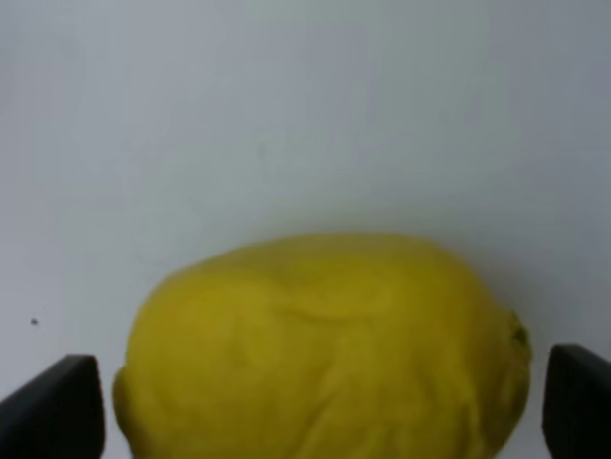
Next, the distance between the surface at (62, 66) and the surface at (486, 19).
10.4 centimetres.
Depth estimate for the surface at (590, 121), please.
13.7 centimetres.
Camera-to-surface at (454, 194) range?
14.2 centimetres.
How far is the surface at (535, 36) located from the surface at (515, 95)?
1.4 centimetres.
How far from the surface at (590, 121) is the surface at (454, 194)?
3.5 centimetres.
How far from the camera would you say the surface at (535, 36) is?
13.6 centimetres.
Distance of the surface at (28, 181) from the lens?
15.0 centimetres.
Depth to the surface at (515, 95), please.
13.8 centimetres.
